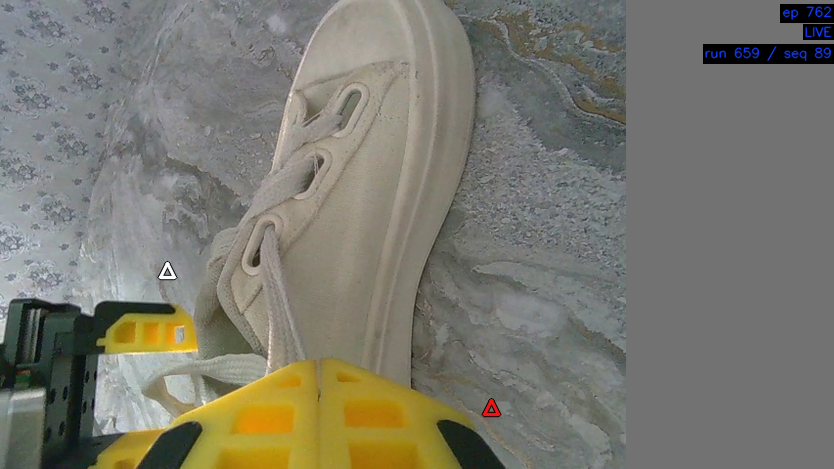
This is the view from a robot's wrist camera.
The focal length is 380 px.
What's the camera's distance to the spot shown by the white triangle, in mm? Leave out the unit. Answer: 380
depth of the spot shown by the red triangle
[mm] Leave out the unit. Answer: 153
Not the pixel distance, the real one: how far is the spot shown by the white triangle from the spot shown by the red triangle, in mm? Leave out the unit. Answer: 317
